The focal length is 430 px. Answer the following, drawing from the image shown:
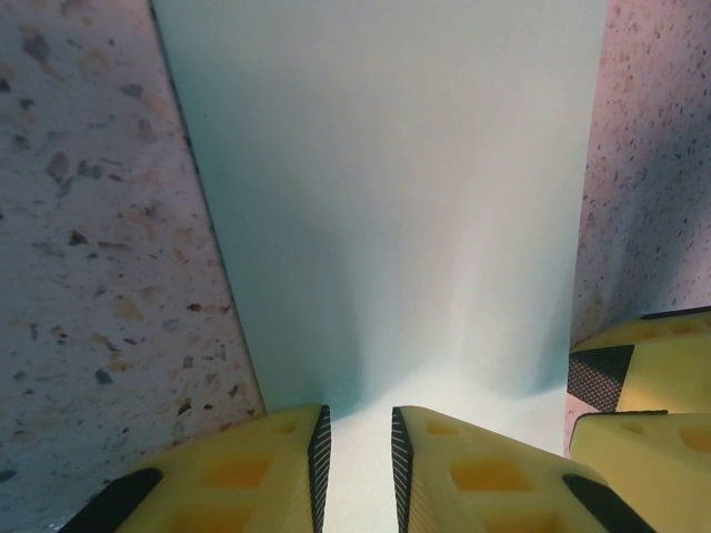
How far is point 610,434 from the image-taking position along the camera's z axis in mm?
110

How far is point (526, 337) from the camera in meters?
0.14

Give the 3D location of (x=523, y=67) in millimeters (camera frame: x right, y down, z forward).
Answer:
(38, -45, 98)

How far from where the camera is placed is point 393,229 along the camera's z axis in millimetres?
92

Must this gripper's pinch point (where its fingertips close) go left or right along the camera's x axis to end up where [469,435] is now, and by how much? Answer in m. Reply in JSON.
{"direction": "right", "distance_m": 0.018}

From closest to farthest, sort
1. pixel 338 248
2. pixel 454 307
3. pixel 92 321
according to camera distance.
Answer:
pixel 92 321 < pixel 338 248 < pixel 454 307

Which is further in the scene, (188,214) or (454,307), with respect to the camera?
(454,307)

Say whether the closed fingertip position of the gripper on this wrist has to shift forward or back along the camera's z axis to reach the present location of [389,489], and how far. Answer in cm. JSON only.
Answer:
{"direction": "forward", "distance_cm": 2.9}

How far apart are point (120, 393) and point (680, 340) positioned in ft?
0.53

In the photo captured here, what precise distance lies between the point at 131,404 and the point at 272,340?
2.6 centimetres

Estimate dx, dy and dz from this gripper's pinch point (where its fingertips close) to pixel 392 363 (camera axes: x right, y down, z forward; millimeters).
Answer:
(8, -10, 13)

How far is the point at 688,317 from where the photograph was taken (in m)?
0.15

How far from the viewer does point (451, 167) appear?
0.10m

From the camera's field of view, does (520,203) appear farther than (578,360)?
No

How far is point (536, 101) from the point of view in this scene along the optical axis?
4.09 inches

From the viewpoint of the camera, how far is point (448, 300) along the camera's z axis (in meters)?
0.11

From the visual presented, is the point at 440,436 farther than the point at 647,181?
No

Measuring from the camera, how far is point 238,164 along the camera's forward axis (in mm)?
69

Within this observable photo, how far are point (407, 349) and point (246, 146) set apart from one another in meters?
0.06

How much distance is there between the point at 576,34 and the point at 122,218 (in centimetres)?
10.9

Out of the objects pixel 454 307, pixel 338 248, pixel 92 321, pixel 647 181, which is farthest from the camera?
pixel 647 181

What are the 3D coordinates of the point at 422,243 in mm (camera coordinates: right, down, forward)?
(15, -5, 98)

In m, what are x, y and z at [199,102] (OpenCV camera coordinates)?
(-0.023, -0.024, 0.063)

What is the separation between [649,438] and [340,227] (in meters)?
0.09

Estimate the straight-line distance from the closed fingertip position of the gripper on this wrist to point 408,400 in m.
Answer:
0.02

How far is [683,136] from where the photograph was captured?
154 millimetres

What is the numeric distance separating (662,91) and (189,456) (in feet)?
0.54
